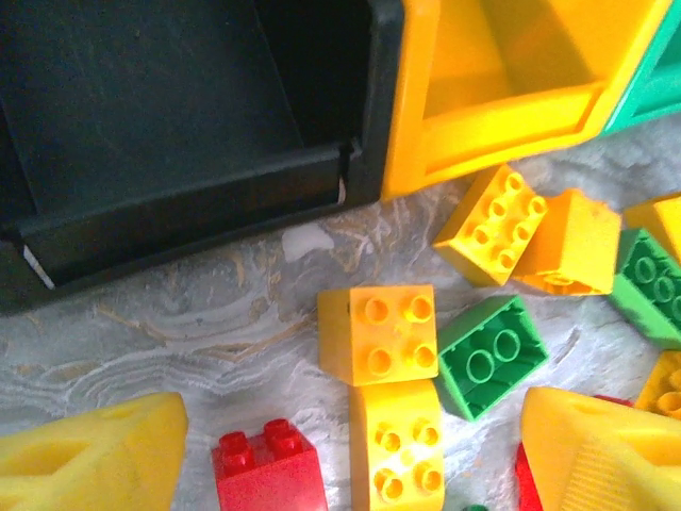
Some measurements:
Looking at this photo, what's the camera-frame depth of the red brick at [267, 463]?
5.1 inches

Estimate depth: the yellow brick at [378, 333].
5.4 inches

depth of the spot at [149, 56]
6.2 inches

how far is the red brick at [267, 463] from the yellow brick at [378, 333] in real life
2.1 inches

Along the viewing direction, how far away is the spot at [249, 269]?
6.4 inches

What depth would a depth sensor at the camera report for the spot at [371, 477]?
6.0 inches

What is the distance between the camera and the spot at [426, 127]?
5.5 inches

